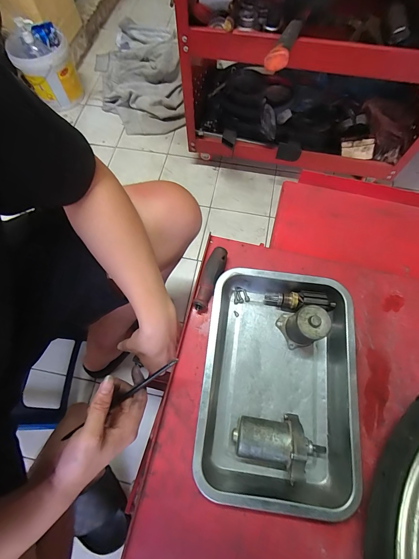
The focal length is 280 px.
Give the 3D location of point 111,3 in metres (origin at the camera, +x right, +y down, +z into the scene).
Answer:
(-0.446, -1.259, 1.261)

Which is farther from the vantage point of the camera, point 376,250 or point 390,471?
point 376,250

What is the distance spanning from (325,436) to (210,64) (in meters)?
1.144

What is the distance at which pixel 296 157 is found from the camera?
0.880 metres

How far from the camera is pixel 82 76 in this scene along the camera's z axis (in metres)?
1.176

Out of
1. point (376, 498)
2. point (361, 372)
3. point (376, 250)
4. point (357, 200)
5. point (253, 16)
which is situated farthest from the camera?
point (253, 16)

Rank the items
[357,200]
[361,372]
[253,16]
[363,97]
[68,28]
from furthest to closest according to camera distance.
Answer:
[68,28], [363,97], [253,16], [357,200], [361,372]

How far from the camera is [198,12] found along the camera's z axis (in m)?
0.640

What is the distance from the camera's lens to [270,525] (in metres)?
0.364

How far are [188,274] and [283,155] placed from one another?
0.482 metres

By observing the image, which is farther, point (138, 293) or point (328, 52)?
point (328, 52)

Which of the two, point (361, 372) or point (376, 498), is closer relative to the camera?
point (376, 498)

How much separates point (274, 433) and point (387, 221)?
433mm

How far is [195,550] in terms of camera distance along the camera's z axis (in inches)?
14.00

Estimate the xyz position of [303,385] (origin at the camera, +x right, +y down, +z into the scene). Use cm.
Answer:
(14.4, 16.1, 42.2)

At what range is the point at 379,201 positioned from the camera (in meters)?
0.545

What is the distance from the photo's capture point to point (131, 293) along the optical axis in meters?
0.390

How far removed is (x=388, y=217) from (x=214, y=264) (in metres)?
0.354

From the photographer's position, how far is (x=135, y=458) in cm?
66.1

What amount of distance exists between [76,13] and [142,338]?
1445mm

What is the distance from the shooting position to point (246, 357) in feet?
1.439

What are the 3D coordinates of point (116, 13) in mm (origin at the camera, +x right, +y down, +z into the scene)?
(-419, -1201, 1250)

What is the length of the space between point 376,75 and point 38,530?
969 mm
